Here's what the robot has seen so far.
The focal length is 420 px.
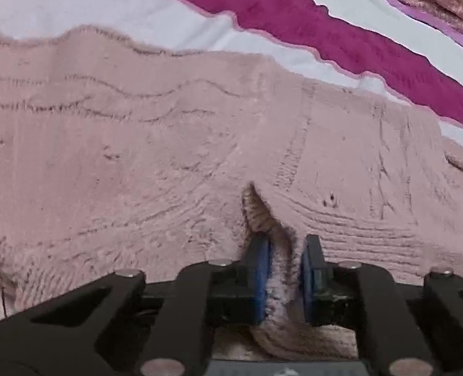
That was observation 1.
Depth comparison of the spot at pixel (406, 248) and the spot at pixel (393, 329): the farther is the spot at pixel (406, 248).
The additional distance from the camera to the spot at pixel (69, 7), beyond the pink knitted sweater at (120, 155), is 92mm.
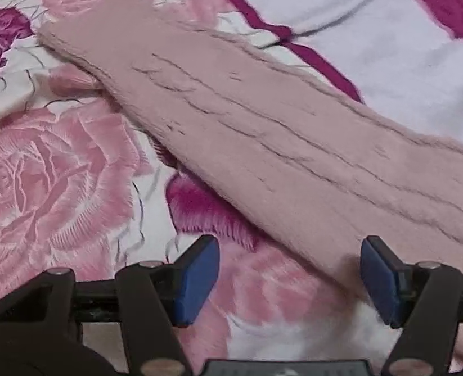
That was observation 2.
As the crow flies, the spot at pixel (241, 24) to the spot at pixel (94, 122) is 142mm.
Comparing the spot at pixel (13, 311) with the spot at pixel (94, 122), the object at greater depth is the spot at pixel (94, 122).
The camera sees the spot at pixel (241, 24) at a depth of 295mm.
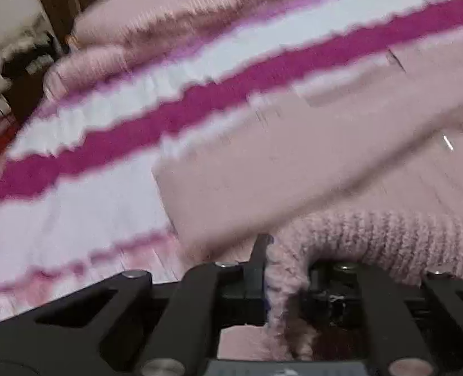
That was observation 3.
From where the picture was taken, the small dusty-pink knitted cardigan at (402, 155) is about 343mm away.
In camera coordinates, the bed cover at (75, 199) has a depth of 543mm.
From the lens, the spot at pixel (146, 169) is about 537mm away.
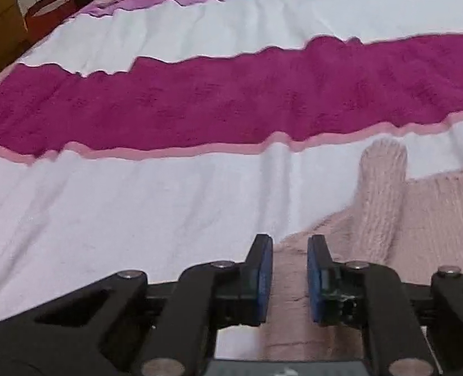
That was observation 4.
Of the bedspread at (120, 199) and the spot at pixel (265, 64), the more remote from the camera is the spot at pixel (265, 64).
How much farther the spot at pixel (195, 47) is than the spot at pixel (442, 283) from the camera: 421mm.
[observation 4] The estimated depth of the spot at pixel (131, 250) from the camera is 247mm.
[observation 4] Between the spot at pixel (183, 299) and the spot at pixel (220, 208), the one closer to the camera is the spot at pixel (183, 299).
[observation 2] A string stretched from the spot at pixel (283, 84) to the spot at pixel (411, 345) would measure 211mm.
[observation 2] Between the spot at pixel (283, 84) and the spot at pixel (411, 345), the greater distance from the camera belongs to the spot at pixel (283, 84).
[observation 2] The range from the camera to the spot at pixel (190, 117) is 223mm.
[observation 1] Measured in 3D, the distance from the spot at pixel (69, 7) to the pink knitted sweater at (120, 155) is 158mm.
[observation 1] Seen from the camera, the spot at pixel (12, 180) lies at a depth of 139mm.
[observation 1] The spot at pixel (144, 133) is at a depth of 181mm.
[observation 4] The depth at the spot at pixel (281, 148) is 295mm.
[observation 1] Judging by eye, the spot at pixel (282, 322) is 129mm from the camera.
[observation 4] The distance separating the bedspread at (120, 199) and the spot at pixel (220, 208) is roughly 74mm.
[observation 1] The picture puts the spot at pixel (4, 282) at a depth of 110mm.
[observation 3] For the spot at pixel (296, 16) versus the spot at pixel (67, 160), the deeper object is the spot at pixel (296, 16).
